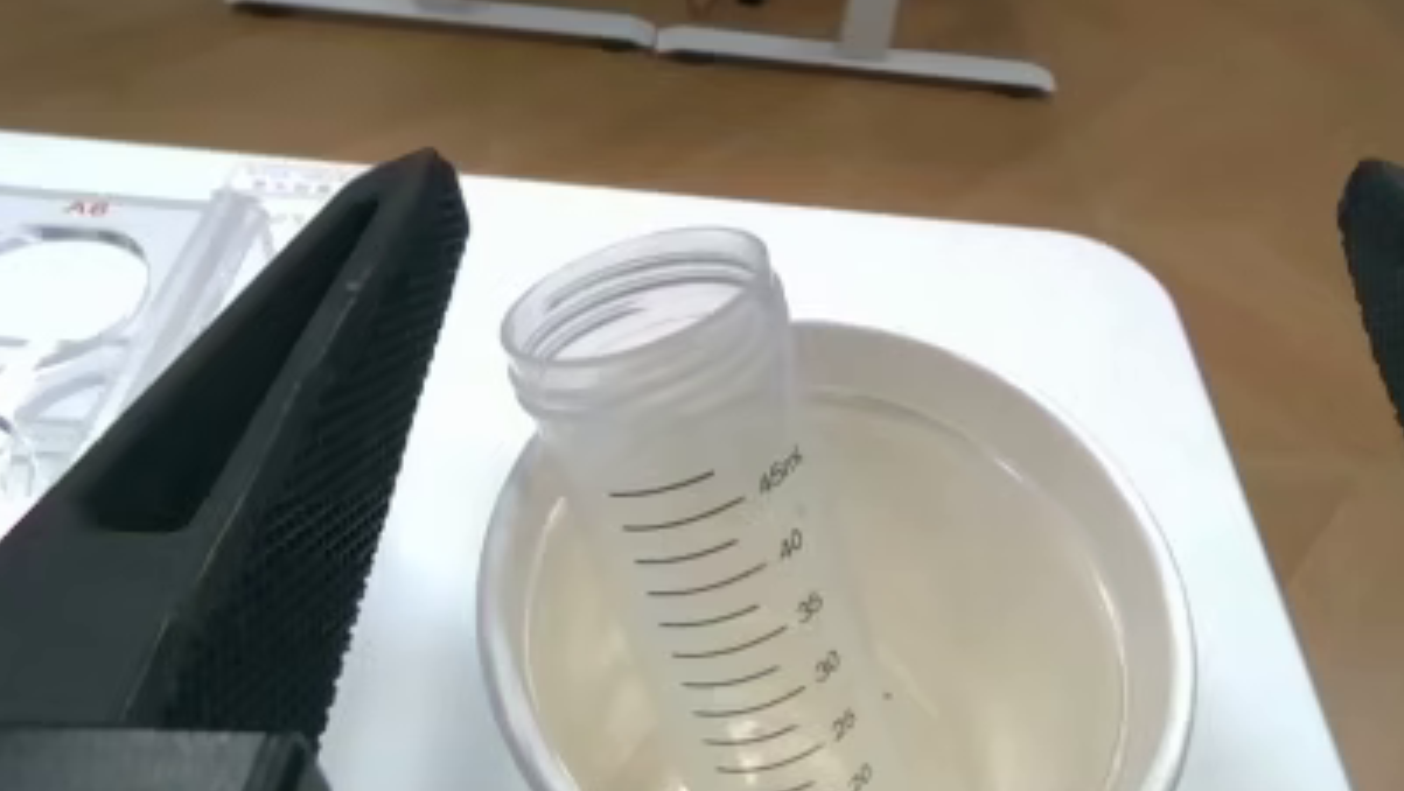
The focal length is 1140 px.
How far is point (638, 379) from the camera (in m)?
0.129
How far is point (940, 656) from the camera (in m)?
0.146
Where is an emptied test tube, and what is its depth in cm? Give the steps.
Pixel: (666, 516)
Edge pixels: (609, 582), (828, 517)
Apparent span = √((828 - 609)² + (582 - 517)²) = 228 px
Physical span ≈ 2.7 cm
Depth = focal length · physical span / apparent span = 1140 · 2.7 / 228 = 13.5 cm
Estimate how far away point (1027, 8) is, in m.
1.911
